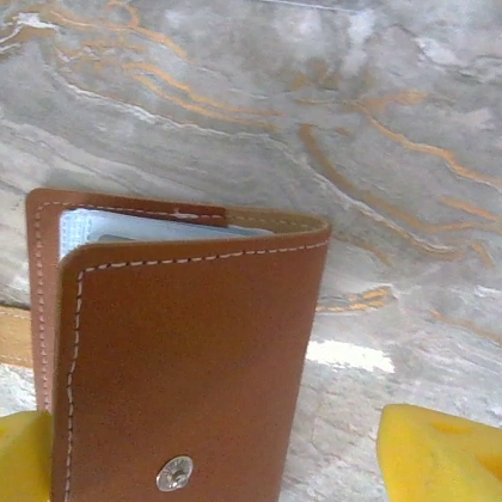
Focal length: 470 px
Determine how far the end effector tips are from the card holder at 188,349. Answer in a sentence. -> I'd put it at 1.9 centimeters.
